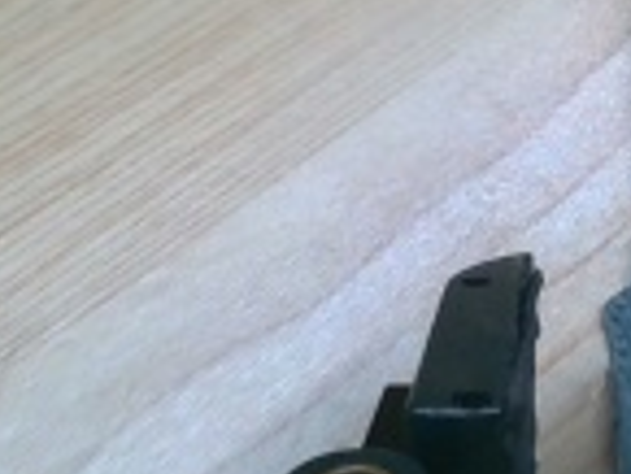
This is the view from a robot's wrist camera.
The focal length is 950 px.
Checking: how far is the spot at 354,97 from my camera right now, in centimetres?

15.0 centimetres

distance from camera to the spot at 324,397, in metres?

0.130 metres

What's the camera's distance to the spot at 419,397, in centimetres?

7.6 centimetres

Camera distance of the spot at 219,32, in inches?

6.3 inches

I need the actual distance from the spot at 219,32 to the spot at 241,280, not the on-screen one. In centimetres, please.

4.3 centimetres

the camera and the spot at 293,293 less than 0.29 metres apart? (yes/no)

yes

